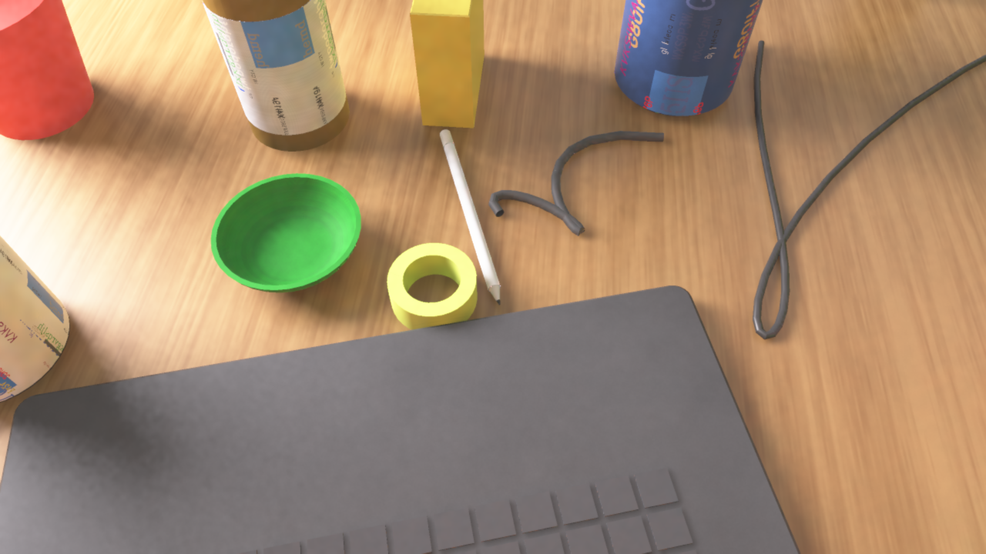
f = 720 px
The camera is separated from the box at (448, 59) by 442mm.
Of the two, pixel (978, 190) and pixel (480, 496), the one nearest the camera is pixel (480, 496).
Pixel (318, 462) lies at a distance from the box at (448, 59) of about 248mm.
The distance from the camera to pixel (399, 258) is 403mm.
The z-distance from the camera to pixel (367, 413) is 358mm.
The scene depth at pixel (528, 208) is 448mm.
The straight-line distance between pixel (367, 413) and pixel (480, 496) is 70mm.
Pixel (318, 462) appears at a camera distance of 344mm.
